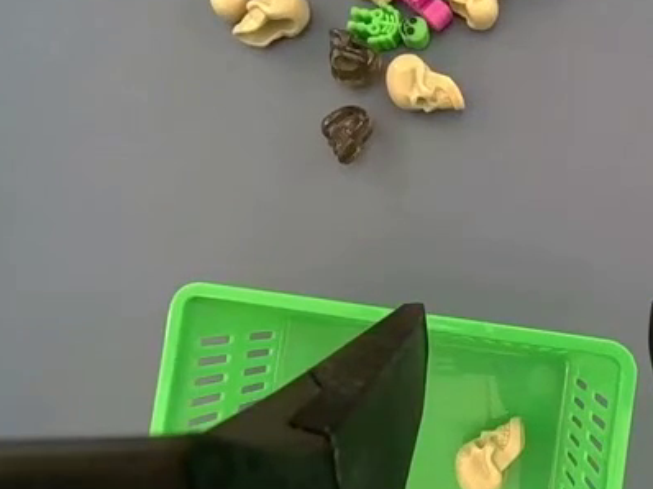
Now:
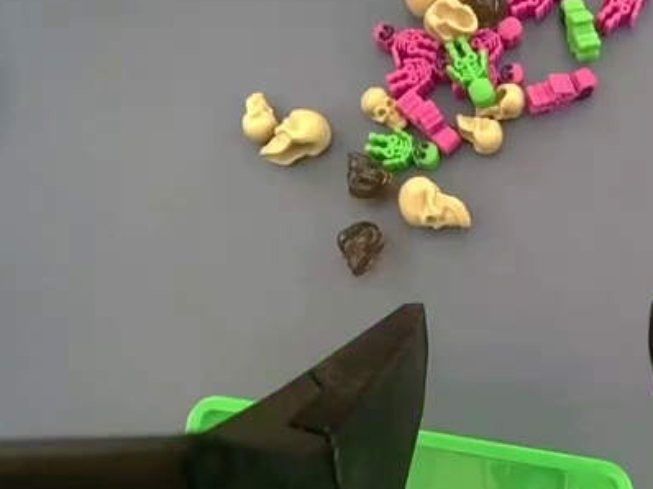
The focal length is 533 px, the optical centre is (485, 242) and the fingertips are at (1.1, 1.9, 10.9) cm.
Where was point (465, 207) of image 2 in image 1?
[457, 87]
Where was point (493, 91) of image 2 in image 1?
out of view
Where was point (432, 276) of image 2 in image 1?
[424, 163]
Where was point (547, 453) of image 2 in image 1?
[549, 333]
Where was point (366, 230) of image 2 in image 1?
[352, 116]
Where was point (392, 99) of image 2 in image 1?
out of view
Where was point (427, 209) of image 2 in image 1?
[417, 89]
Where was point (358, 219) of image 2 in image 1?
[343, 102]
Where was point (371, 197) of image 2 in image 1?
[356, 78]
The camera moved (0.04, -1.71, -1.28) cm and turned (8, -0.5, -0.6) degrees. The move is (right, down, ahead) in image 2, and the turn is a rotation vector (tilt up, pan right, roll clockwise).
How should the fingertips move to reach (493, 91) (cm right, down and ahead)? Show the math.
Same point in image 1: out of view, so can't triangulate
Estimated depth ≈ 24.1 cm
Right of the camera = (x − centre x) × depth / focal length = (493 − 485) × 24.1 / 533 = 0.4 cm
Down from the camera = (y − centre y) × depth / focal length = (91 − 242) × 24.1 / 533 = -6.8 cm
From the fingertips = (right, down, depth) − fingertips = (0.4, -6.8, 24.1) − (1.1, 1.9, 10.9) = (-0.7, -8.7, 13.2) cm
If I closed now, would that point be between the fingertips? no
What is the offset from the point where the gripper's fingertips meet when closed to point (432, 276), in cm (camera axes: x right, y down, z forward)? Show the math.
Same point in image 1: (424, 163)
Lens distortion: small
Without the rotation = (424, 163) rotated by (-8, 0.5, 0.6) degrees = (430, 237)
Parallax in y = 237 − 276 = -39 px
Pixels from centre = 237 − 242 = -5 px
Depth = (focal length × move down − pixels from centre × move ahead) / parallax = (533 × (-1.71) − (-5) × (-1.28)) / (-39) = (-911.43 − 6.4) / (-39) = -917.83 / (-39) = 23.5 cm
Right of the camera = (x − centre x) × depth / focal length = (432 − 485) × 23.5 / 533 = -2.3 cm
Down from the camera = (y − centre y) × depth / focal length = (276 − 242) × 23.5 / 533 = 1.5 cm
From the fingertips = (right, down, depth) − fingertips = (-2.3, 1.5, 23.5) − (1.1, 1.9, 10.9) = (-3.4, -0.4, 12.6) cm
If I closed now, would that point be between the fingertips? no
